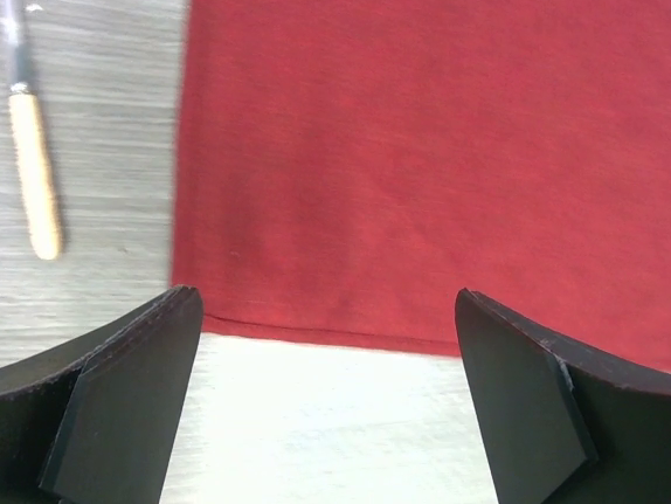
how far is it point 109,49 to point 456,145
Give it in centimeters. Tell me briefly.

19.0 centimetres

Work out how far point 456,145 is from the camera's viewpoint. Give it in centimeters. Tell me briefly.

Somewhere near 26.8 centimetres.

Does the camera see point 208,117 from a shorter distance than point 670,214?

yes

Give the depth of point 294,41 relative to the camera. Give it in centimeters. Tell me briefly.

23.7 centimetres from the camera.

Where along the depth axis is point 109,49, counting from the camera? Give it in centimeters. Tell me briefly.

Maybe 21.6 centimetres.

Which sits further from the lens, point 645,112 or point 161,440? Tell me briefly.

Looks like point 645,112.

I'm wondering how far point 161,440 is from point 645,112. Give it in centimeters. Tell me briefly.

About 34.2 centimetres apart.

